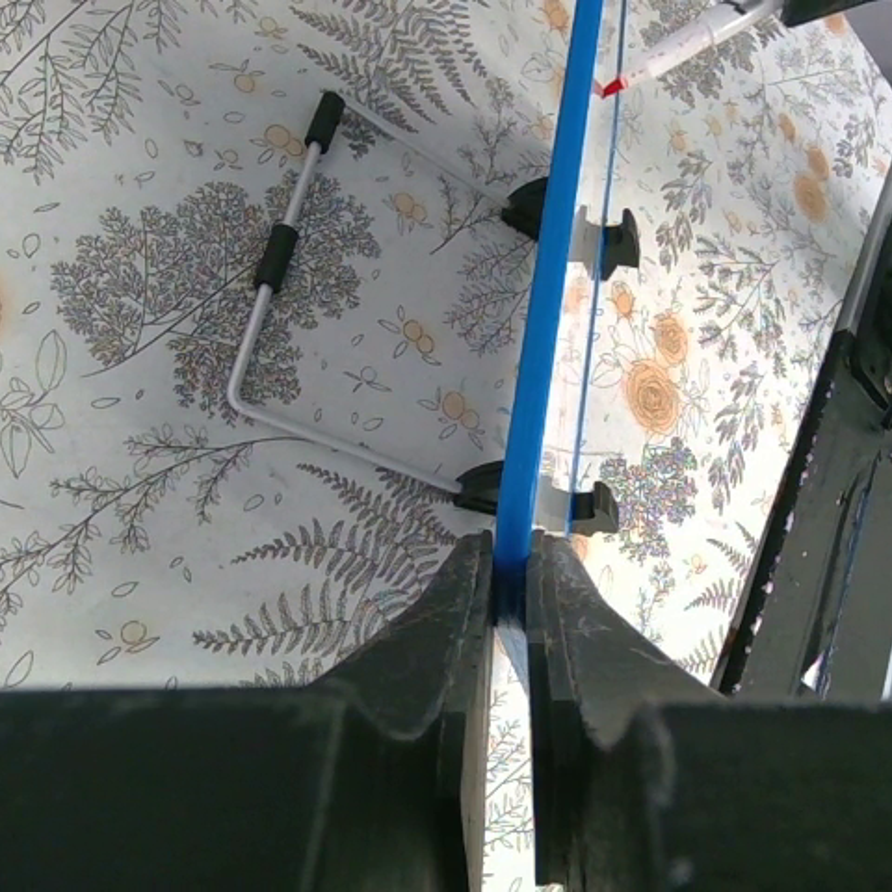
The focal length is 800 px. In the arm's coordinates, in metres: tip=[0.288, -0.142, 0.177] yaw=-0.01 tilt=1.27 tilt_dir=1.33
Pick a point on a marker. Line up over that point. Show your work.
Marker: at (656, 64)
Spot straight below the gripper: (246, 631)
Gap right in the picture ≈ 0.056 m
Gap up in the picture ≈ 0.158 m
Picture right, in the arm's axes = (cos(yaw), sin(yaw)) = (cos(-0.01), sin(-0.01)) = (1.000, -0.010)
Picture up, in the arm's axes = (-sin(yaw), cos(yaw)) = (0.010, 1.000)
Move = gap right · picture right + gap up · picture up = 0.056 · (1.000, -0.010) + 0.158 · (0.010, 1.000) = (0.058, 0.157) m
New position = tip + move = (0.288, -0.142) + (0.058, 0.157) = (0.346, 0.015) m
Length of the move = √(0.058² + 0.157²) = 0.167 m
Lined up already (within 0.02 m)? 0.167 ≥ 0.02, so no
